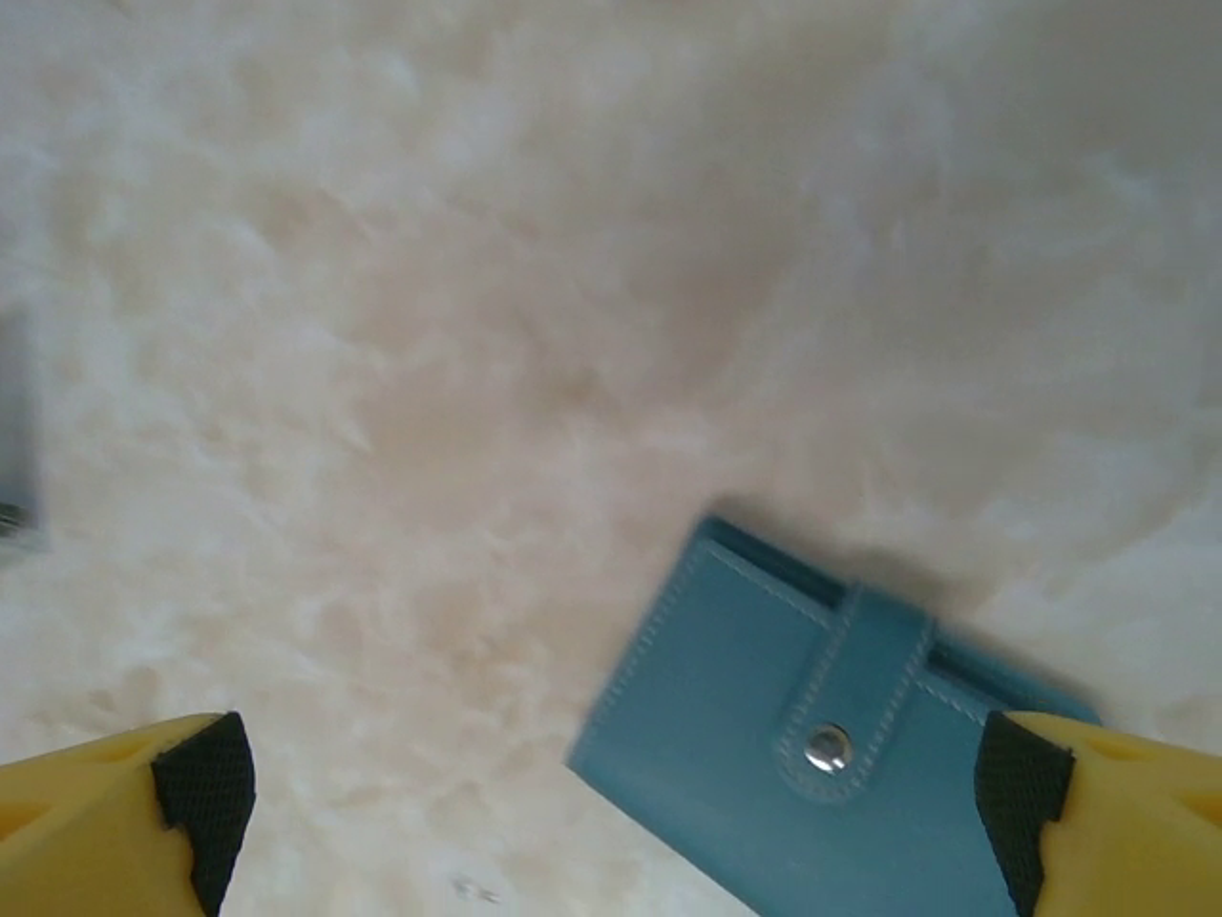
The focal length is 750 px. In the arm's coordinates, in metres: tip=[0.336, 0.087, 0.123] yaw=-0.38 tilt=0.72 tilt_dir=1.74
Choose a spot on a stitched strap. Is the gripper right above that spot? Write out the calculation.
Stitched strap: pixel (881, 640)
Where the gripper would land: (776, 667)
Gap right in the picture ≈ 0.023 m
Gap up in the picture ≈ 0.006 m
Picture right, in the arm's axes = (cos(yaw), sin(yaw)) = (cos(-0.38), sin(-0.38)) = (0.929, -0.371)
Picture up, in the arm's axes = (-sin(yaw), cos(yaw)) = (0.371, 0.929)
Move = gap right × picture right + gap up × picture up = 0.023 × (0.929, -0.371) + 0.006 × (0.371, 0.929) = (0.024, -0.003) m
Goal = tip + move = (0.336, 0.087) + (0.024, -0.003) = (0.360, 0.084) m
Length of the move = √(0.024² + (-0.003)²) = 0.024 m
Lined up (within 0.02 m)? 0.024 ≥ 0.02, so no
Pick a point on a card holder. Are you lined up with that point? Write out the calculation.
Card holder: pixel (787, 721)
Where the gripper would land: (776, 667)
Gap right in the picture ≈ 0.003 m
Gap up in the picture ≈ -0.012 m
Picture right, in the arm's axes = (cos(yaw), sin(yaw)) = (cos(-0.38), sin(-0.38)) = (0.929, -0.371)
Picture up, in the arm's axes = (-sin(yaw), cos(yaw)) = (0.371, 0.929)
Move = gap right × picture right + gap up × picture up = 0.003 × (0.929, -0.371) + (-0.012) × (0.371, 0.929) = (-0.002, -0.012) m
Goal = tip + move = (0.336, 0.087) + (-0.002, -0.012) = (0.334, 0.075) m
Length of the move = √((-0.002)² + (-0.012)²) = 0.012 m
Lined up (within 0.02 m)? 0.012 < 0.02, so yes
